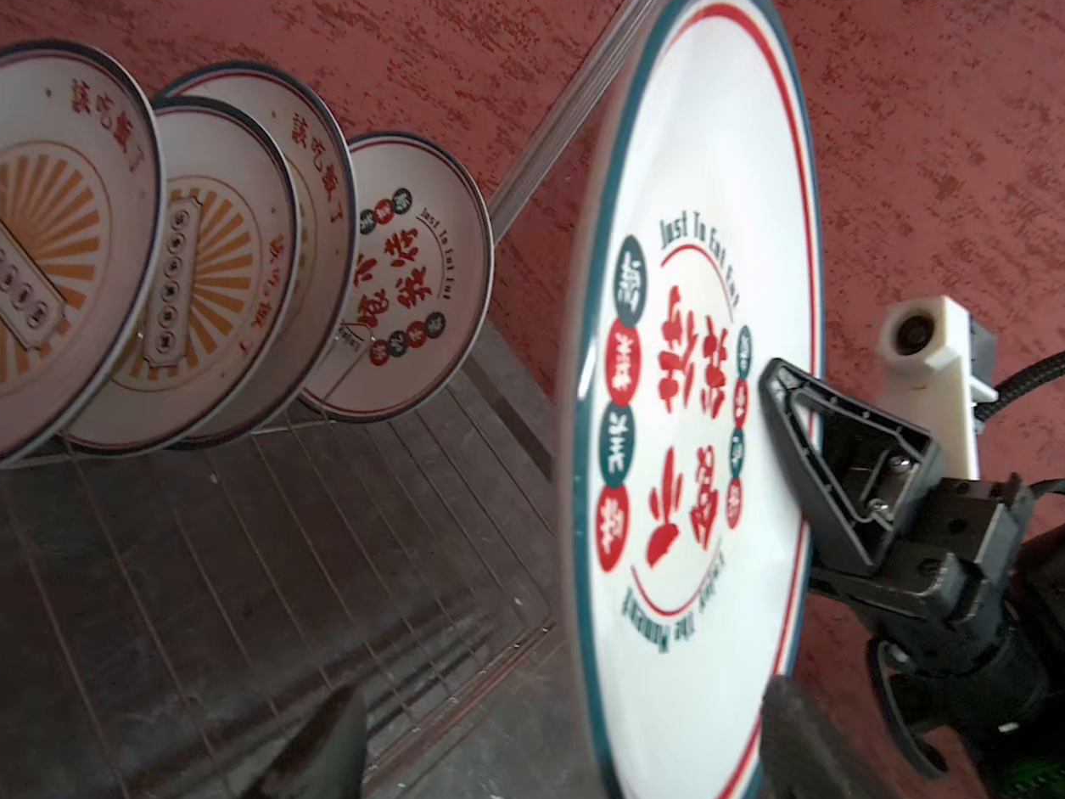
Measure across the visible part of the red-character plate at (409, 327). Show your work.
Actual span ~ 18.2 cm
Edge pixels: (382, 418), (433, 145)
Apparent span = sqrt((433 - 382)**2 + (418 - 145)**2) = 278 px
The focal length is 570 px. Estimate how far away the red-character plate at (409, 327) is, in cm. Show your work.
Depth = focal length * actual span / apparent span = 570 * 18.2 / 278 = 37.3 cm
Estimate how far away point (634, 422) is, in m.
0.130
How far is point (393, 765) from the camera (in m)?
0.301
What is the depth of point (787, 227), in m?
0.209
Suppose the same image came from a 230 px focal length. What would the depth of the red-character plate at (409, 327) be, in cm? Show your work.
Depth = focal length * actual span / apparent span = 230 * 18.2 / 278 = 15.1 cm
